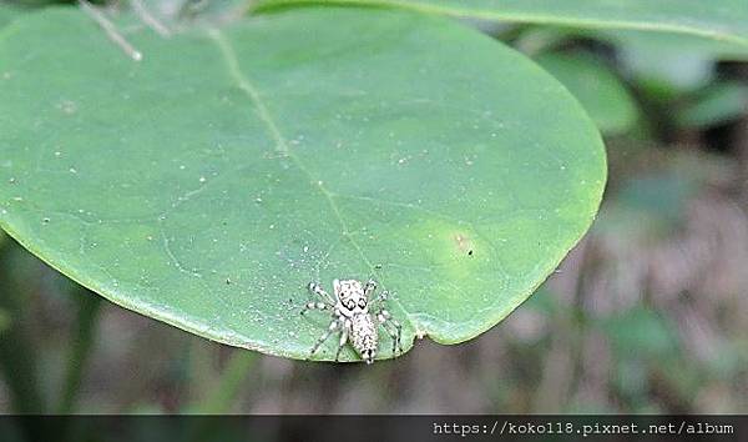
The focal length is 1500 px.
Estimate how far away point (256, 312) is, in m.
0.118
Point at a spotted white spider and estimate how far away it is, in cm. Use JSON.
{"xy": [355, 317], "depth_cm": 12.1}
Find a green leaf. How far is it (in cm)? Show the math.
Location: (594, 89)
Edge pixels: (542, 54), (633, 124)
Size in pixels = sqrt((633 - 542)^2 + (124 - 54)^2) = 115 px
Physical size: about 1.8 cm
Depth = focal length * physical size / size in pixels = 1500 * 1.8 / 115 = 23.5 cm
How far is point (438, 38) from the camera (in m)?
0.158
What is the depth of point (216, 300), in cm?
11.9
